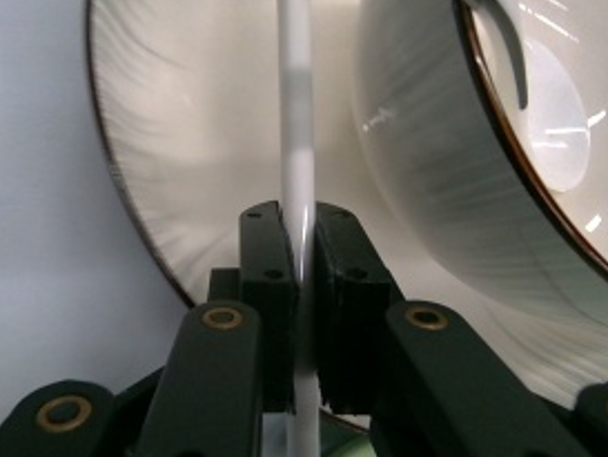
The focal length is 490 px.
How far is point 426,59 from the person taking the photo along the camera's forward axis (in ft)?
0.269

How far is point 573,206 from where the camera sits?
0.485 feet

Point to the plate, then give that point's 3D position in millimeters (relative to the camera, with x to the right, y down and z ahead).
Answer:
(139, 137), at (-37, -20, 104)

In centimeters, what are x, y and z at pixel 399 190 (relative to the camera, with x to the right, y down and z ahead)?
(1.9, -0.8, 10.0)

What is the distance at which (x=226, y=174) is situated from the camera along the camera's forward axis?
0.409 feet

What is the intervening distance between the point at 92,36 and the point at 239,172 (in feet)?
0.162

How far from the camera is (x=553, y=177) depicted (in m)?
0.143

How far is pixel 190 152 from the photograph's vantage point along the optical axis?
119 mm

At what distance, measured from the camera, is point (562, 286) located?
0.287 ft

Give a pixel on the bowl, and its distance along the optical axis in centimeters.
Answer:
(486, 170), 7.9 centimeters

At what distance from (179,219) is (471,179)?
2.43 inches

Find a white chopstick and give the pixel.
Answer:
(295, 137)

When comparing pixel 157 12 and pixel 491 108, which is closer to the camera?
pixel 491 108

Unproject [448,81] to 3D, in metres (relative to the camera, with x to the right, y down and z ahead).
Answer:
(0.022, -0.023, 0.079)

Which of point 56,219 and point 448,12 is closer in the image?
point 448,12

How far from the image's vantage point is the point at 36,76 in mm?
114

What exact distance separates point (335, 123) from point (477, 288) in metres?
0.063

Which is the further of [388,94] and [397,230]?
[397,230]

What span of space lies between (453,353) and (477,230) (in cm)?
2.9

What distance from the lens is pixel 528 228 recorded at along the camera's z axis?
0.081 meters
